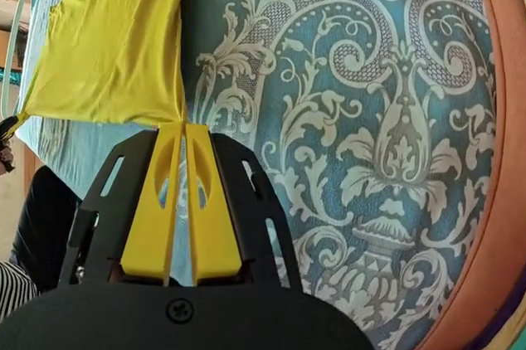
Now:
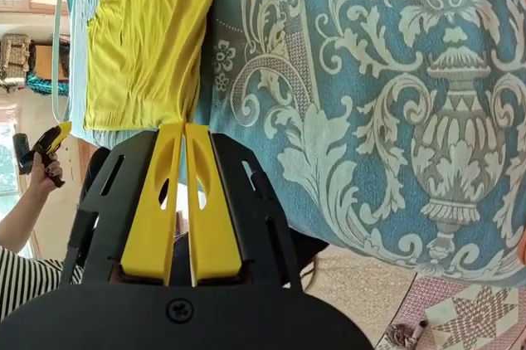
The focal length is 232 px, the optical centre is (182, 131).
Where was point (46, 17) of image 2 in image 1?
[8, 3]
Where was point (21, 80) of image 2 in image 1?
out of view
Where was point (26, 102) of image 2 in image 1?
out of view
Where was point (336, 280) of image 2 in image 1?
hidden
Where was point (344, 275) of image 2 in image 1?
hidden
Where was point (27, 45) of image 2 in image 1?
out of view
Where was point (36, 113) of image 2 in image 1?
out of view
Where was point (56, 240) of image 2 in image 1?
out of view
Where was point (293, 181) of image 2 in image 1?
hidden
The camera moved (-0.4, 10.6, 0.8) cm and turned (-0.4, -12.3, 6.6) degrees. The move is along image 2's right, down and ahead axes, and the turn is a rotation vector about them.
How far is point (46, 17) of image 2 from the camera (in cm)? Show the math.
Match in image 1: (8, 3)
Lens distortion: too large to triangulate
Depth by eye ≈ 226.8 cm
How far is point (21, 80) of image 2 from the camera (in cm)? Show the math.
Match in image 1: out of view, so can't triangulate
Depth by eye ≈ 253.9 cm
